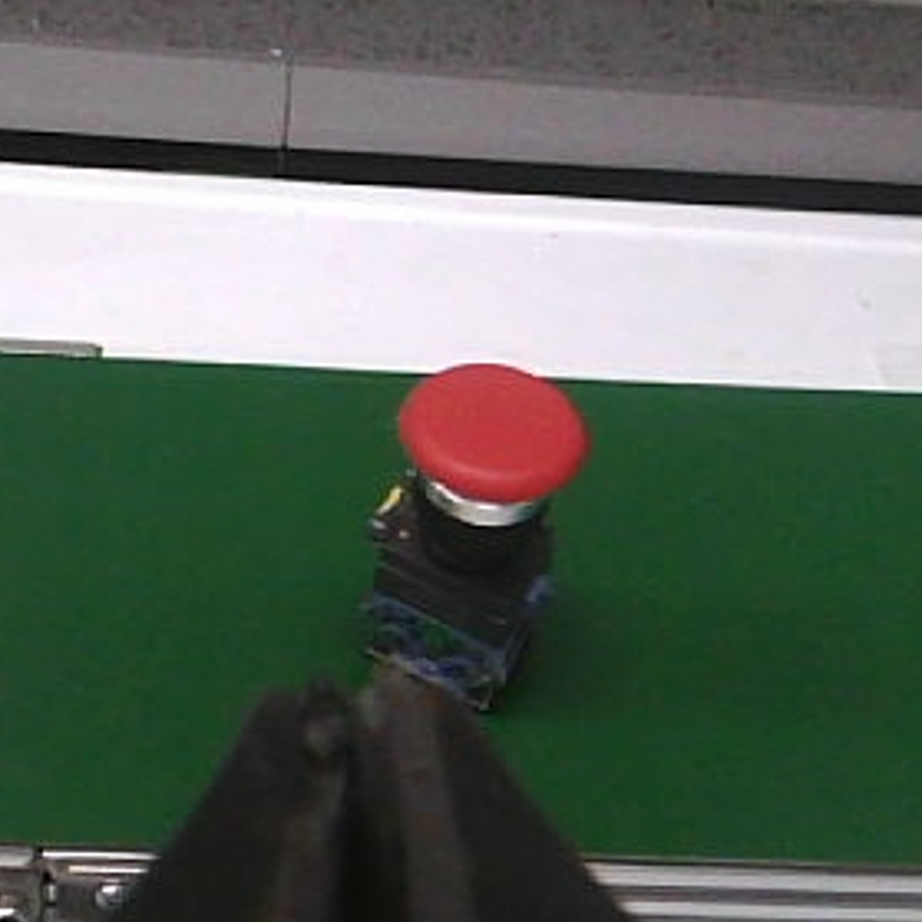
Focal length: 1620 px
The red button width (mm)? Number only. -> 38
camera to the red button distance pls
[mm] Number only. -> 330
